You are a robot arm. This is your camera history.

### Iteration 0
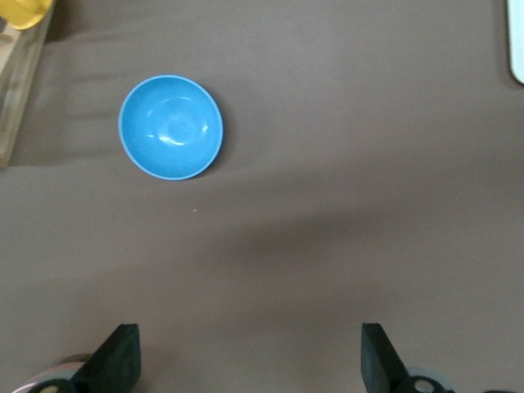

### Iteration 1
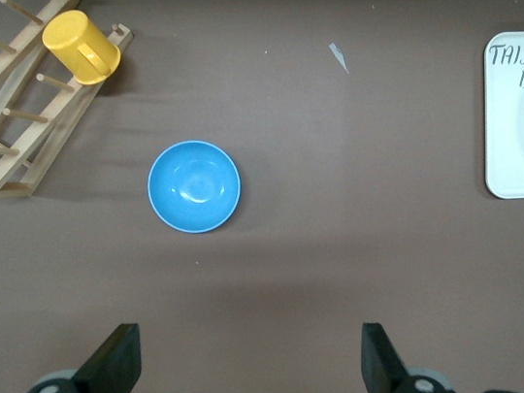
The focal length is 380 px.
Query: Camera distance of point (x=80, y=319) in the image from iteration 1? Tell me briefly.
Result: Estimated at 616mm.
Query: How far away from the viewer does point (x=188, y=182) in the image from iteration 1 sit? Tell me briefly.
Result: Its depth is about 586mm.
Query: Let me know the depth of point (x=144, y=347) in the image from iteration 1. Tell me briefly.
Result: Somewhere near 617mm.
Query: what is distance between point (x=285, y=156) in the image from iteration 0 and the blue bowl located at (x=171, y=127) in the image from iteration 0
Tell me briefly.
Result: It comes to 165mm.
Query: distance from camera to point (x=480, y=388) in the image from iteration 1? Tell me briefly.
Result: I'd estimate 613mm.
